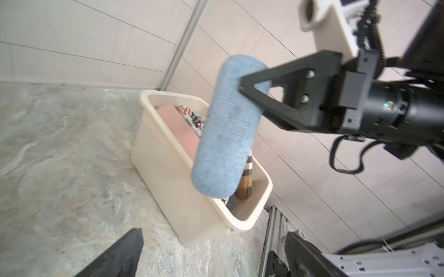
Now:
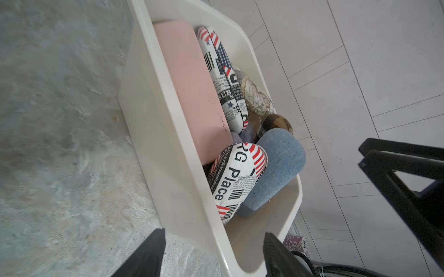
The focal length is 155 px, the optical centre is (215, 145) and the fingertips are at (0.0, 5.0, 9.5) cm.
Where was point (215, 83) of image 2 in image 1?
[195, 133]
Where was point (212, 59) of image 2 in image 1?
[190, 121]
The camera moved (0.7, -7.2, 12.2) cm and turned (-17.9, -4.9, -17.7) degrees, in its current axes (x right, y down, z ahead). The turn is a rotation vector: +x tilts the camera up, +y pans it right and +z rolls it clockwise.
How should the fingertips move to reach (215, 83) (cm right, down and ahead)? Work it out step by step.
Same point in image 1: (195, 133)
Lens distortion: small
With the camera's turn undone = (195, 133) rotated by (17.9, 4.9, 17.7) degrees = (220, 78)
Parallax in x = 220 − 215 = 5 px, too small to triangulate
Depth by eye ≈ 21.3 cm
Right of the camera ≈ -0.1 cm
Down from the camera ≈ -7.9 cm
Offset = (right, down, depth) − fingertips = (-0.1, -7.9, 21.3) − (0.0, 5.0, 9.5) = (-0.1, -12.9, 11.8) cm
Between the fingers? no
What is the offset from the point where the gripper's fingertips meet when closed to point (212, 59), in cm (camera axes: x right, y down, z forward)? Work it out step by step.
Same point in image 1: (190, 121)
Lens distortion: small
With the camera's turn undone = (190, 121) rotated by (17.9, 4.9, 17.7) degrees = (219, 63)
Parallax in x = 219 − 212 = 7 px, too small to triangulate
Depth by eye ≈ 21.4 cm
Right of the camera ≈ -0.4 cm
Down from the camera ≈ -11.2 cm
Offset = (right, down, depth) − fingertips = (-0.4, -11.2, 21.4) − (0.0, 5.0, 9.5) = (-0.4, -16.2, 11.9) cm
Between the fingers? no
